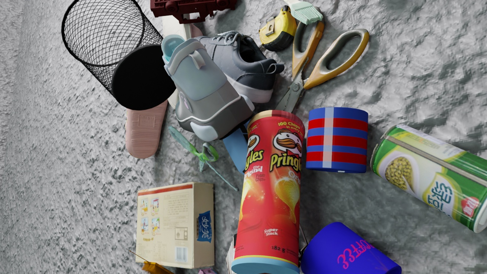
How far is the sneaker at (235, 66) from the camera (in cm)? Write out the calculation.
Opposite edges: (196, 37), (270, 98)
Actual size across the line of sight ≈ 17.0 cm
Apparent size = √((270 - 196)² + (98 - 37)²) = 96 px
Focal length ≈ 350 px
Distance = focal length · actual size / apparent size = 350 · 17.0 / 96 = 62.0 cm
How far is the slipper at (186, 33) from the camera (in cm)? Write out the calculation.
Opposite edges: (166, 16), (174, 108)
Actual size across the line of sight ≈ 20.4 cm
Apparent size = √((174 - 166)² + (108 - 16)²) = 92 px
Distance = focal length · actual size / apparent size = 350 · 20.4 / 92 = 77.6 cm
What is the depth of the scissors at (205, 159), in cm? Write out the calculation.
Opposite edges: (168, 127), (238, 190)
Actual size across the line of sight ≈ 16.9 cm
Apparent size = √((238 - 168)² + (190 - 127)²) = 94 px
Distance = focal length · actual size / apparent size = 350 · 16.9 / 94 = 62.9 cm
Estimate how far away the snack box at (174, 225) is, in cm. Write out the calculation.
Opposite edges: (175, 184), (175, 267)
Actual size across the line of sight ≈ 16.8 cm
Apparent size = 267 - 184 = 83 px
Distance = focal length · actual size / apparent size = 350 · 16.8 / 83 = 70.8 cm
